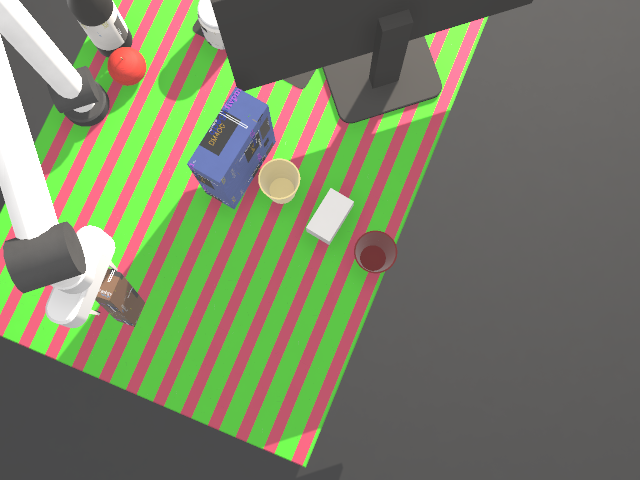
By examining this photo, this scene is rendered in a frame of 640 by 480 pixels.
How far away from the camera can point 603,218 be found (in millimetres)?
2342

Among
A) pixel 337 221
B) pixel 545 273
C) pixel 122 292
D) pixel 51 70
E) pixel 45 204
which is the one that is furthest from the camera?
pixel 545 273

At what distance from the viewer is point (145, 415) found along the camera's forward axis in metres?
2.25

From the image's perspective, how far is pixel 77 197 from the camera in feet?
5.13

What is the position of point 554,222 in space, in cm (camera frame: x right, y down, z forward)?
(70.1, -5.2, 234.0)

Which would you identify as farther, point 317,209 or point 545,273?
point 545,273

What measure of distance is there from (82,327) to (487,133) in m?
1.39

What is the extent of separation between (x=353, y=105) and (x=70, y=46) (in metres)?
1.25

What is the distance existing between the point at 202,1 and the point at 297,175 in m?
0.39

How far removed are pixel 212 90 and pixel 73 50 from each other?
1.04 meters

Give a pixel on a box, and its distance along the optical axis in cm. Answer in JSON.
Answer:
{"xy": [120, 298], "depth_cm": 126.3}

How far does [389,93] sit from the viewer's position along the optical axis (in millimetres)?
1584

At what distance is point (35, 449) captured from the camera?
2.24m

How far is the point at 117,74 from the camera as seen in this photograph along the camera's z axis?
1.54 meters

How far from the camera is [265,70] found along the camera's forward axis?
139.1cm

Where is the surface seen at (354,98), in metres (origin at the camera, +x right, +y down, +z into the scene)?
(0.070, -0.286, 1.582)

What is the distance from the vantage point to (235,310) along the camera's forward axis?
1524 millimetres

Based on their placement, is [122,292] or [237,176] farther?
[237,176]

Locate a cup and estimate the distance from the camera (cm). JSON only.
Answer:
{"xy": [375, 252], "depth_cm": 153.8}
